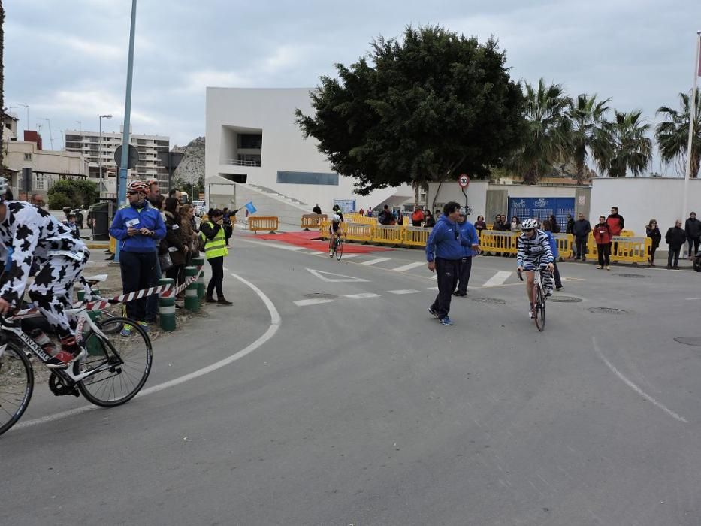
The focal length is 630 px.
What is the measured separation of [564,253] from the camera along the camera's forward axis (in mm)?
22781

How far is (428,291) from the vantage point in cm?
1394

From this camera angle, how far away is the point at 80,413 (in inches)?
215

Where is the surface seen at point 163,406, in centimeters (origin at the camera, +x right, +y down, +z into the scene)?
(-168, 130, 564)

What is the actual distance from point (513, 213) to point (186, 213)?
2188 centimetres

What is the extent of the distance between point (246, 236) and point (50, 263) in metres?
29.5

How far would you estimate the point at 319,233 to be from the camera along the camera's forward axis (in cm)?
3572

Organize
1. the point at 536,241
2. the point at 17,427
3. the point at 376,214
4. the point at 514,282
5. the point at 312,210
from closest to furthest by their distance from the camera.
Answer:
the point at 17,427 → the point at 536,241 → the point at 514,282 → the point at 312,210 → the point at 376,214

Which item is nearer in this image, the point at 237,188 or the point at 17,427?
the point at 17,427

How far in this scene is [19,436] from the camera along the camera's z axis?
191 inches

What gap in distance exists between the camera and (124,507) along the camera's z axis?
12.2 ft

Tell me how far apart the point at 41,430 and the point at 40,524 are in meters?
1.66

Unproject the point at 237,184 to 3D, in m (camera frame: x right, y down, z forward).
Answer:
(-10.79, -7.51, 59.97)

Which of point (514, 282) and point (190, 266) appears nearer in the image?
point (190, 266)

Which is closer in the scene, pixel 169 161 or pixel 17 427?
pixel 17 427

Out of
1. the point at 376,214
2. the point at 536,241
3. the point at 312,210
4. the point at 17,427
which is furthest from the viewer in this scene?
the point at 376,214

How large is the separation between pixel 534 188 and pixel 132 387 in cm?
2690

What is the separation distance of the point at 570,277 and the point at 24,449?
15.2 meters

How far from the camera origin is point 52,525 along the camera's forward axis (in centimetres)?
349

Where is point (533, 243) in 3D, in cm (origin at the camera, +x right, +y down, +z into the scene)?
(300, -31, 1028)

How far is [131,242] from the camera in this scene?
329 inches

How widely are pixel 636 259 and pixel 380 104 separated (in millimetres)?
12403

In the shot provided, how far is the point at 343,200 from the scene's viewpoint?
66688 millimetres
